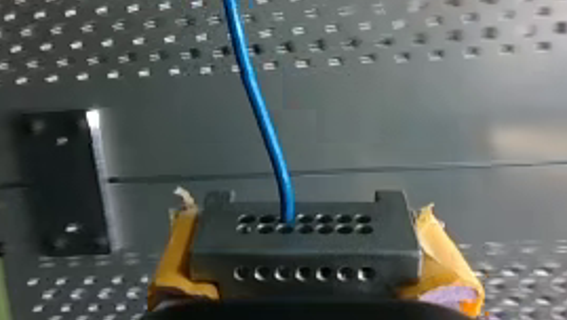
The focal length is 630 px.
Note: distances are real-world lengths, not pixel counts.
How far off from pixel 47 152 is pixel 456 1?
27.4cm

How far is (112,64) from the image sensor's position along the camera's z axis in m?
0.40

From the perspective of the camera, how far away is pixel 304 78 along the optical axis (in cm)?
38.8

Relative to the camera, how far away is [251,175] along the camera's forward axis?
0.41m

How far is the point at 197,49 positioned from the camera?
391mm

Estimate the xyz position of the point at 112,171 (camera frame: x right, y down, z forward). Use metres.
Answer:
(-0.112, 0.008, 0.418)

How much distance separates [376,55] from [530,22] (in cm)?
9.0

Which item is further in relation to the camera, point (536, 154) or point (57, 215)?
point (57, 215)

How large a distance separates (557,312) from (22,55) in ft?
1.24

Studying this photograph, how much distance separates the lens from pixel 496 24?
1.204 ft

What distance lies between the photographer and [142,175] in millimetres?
416

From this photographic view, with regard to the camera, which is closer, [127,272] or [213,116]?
[213,116]

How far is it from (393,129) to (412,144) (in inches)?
0.59

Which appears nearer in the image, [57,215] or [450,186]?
[450,186]

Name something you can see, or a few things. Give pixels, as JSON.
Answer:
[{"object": "cable", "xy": [239, 41]}]

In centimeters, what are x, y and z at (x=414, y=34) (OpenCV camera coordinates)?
(7.8, -7.4, 37.4)

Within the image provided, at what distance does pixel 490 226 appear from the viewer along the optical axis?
0.40m

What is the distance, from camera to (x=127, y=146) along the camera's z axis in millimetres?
412
